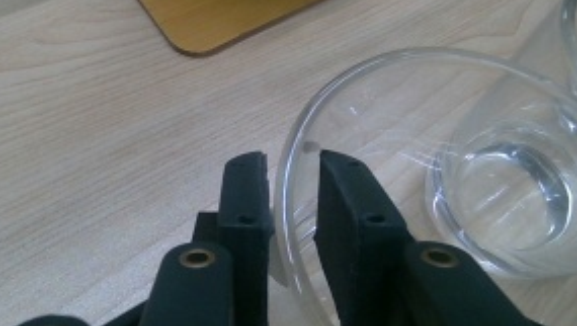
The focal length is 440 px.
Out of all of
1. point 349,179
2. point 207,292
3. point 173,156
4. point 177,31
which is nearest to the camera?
point 207,292

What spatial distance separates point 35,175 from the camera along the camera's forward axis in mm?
151

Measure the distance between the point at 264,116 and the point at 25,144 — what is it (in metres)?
0.092

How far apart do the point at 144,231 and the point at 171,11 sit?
3.91 inches

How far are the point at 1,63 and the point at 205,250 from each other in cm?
15.0

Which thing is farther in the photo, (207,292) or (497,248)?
(497,248)

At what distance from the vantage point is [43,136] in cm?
15.8

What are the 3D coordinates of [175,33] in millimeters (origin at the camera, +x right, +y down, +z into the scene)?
(-49, -56, 185)

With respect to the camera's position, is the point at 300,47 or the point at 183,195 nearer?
the point at 183,195

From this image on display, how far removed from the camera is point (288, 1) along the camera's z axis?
8.04 inches

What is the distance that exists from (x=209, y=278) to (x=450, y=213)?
131mm

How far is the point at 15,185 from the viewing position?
0.148 meters

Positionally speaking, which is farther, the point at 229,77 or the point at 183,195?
the point at 229,77

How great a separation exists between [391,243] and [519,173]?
0.128 metres

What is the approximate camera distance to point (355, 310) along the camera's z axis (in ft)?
0.267

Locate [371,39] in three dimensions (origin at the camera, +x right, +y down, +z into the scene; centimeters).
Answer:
(3.8, -5.7, 20.7)

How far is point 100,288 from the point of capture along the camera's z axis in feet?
0.459

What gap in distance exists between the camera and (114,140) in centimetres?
16.3

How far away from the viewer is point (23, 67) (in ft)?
0.553

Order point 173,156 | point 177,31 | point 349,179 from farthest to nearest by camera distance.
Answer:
point 177,31 > point 173,156 > point 349,179

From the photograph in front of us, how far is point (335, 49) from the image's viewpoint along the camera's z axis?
0.201m

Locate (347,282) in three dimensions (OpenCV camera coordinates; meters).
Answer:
(0.011, 0.022, 0.082)
